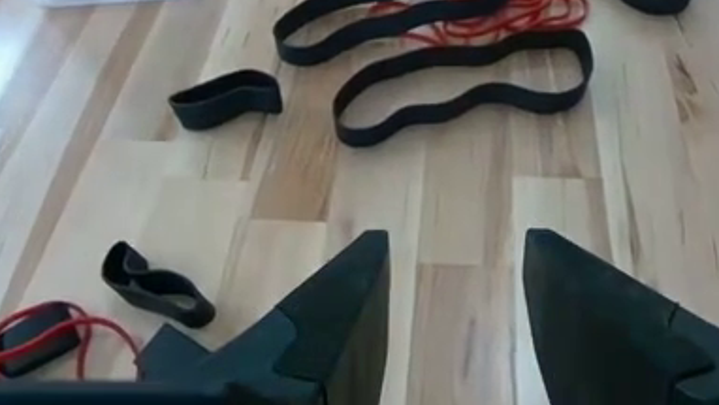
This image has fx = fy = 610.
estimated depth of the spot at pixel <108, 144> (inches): 13.2
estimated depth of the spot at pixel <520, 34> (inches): 12.9
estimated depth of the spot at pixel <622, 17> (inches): 13.6
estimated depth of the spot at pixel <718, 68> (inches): 12.5
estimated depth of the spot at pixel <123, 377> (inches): 10.5
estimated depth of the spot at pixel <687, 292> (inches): 10.0
